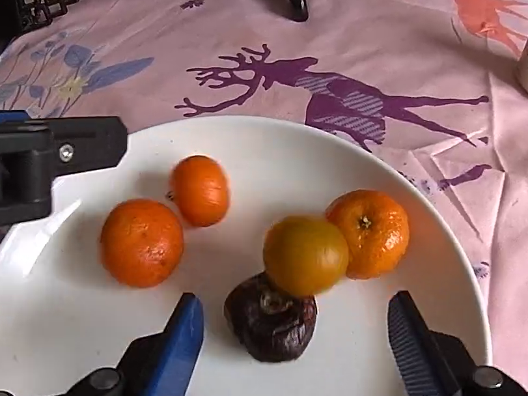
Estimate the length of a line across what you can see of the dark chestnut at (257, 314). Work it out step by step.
Physical size ~ 4.1 cm
Endpoints: (226, 300), (309, 340)
Size in the image = sqrt((309 - 226)**2 + (340 - 300)**2) = 92 px
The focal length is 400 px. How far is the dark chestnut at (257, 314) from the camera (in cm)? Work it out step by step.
Depth = focal length * physical size / size in the image = 400 * 4.1 / 92 = 17.8 cm
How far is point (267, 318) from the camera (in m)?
0.170
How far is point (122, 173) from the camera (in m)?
0.221
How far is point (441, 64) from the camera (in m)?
0.326
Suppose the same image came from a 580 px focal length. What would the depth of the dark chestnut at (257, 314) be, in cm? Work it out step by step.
Depth = focal length * physical size / size in the image = 580 * 4.1 / 92 = 25.8 cm
